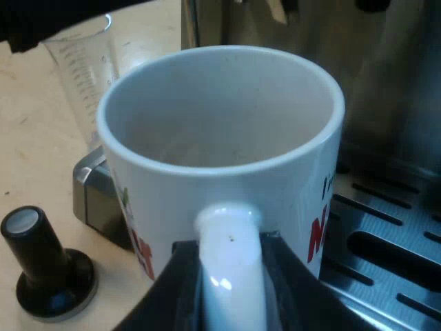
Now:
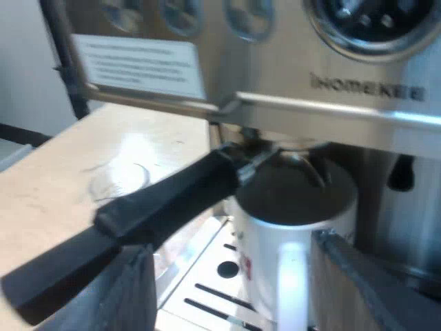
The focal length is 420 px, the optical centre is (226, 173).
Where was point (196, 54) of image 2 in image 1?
out of view
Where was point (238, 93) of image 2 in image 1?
out of view
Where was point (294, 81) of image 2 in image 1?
out of view
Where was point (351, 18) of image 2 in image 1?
out of view
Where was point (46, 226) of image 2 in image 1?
[16, 95]
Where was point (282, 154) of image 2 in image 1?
out of view
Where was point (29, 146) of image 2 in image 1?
hidden
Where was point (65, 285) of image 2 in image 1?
out of view
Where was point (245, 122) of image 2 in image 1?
out of view
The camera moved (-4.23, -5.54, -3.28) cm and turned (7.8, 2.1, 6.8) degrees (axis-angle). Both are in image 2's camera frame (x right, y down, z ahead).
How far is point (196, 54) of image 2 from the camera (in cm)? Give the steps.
Match in image 1: out of view, so can't triangulate
Estimated depth ≈ 17.7 cm
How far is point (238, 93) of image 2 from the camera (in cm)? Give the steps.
Match in image 1: out of view, so can't triangulate
Estimated depth ≈ 17.8 cm
